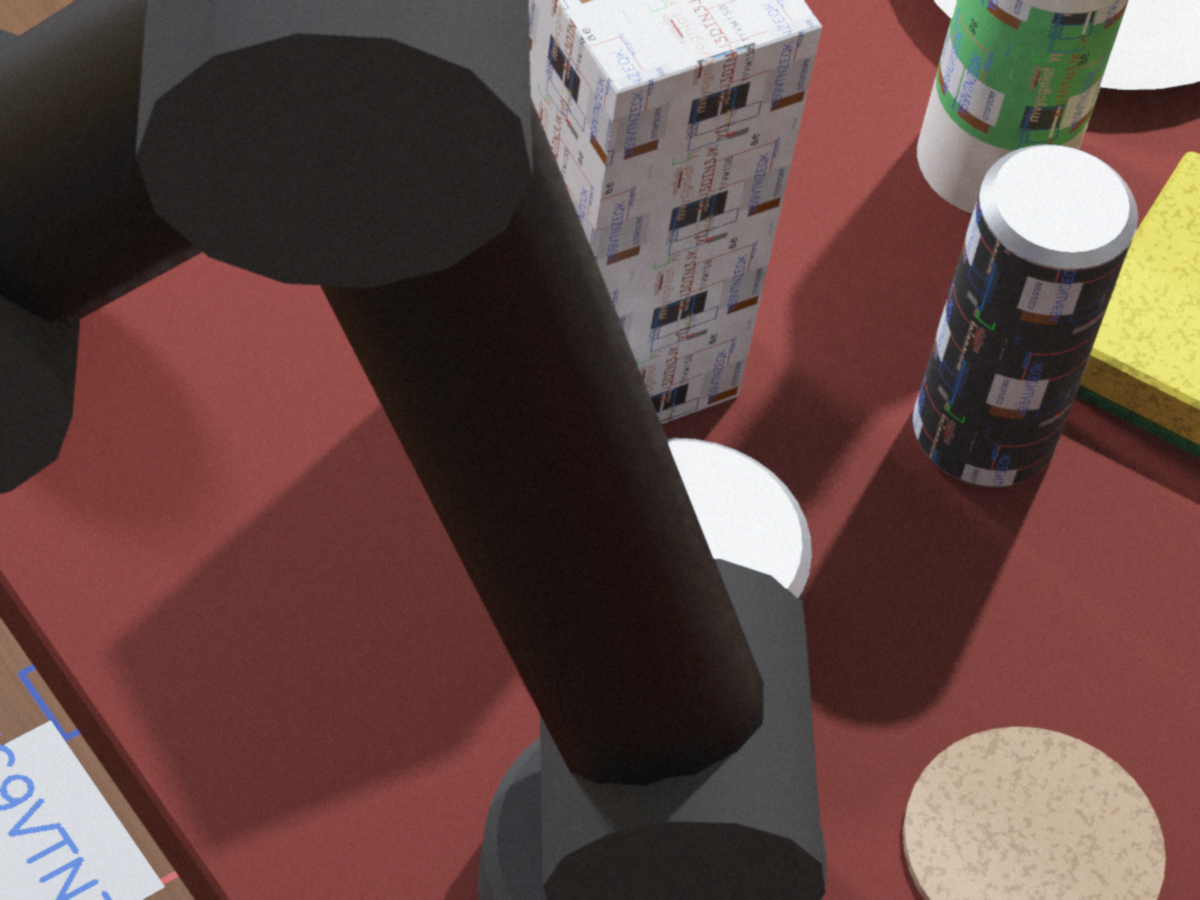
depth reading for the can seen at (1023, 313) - 43.2 in.
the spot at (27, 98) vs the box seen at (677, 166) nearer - The spot at (27, 98).
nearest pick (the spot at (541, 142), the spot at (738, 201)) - The spot at (541, 142).
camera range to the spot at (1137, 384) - 46.7 in.
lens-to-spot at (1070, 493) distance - 46.6 in.
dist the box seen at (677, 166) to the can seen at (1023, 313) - 5.2 in.
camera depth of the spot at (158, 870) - 71.8 in.
